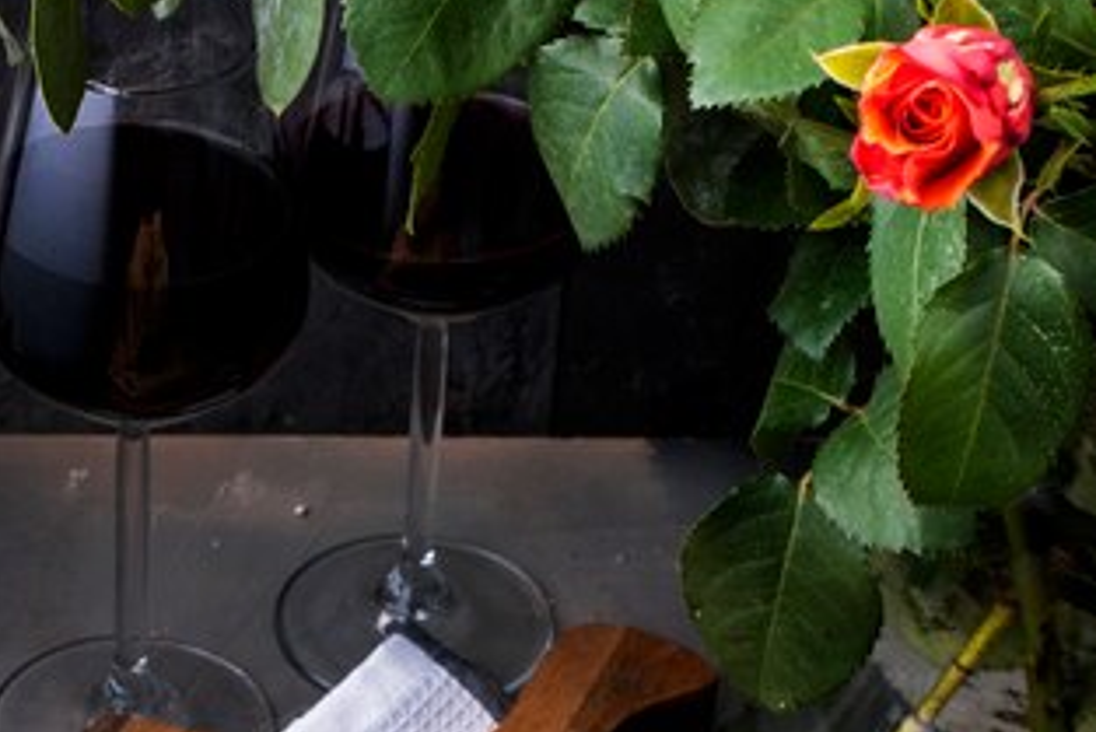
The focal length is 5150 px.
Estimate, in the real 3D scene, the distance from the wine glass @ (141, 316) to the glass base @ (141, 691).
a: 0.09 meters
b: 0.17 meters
b
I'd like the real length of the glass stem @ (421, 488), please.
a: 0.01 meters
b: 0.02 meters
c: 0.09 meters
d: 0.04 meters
c
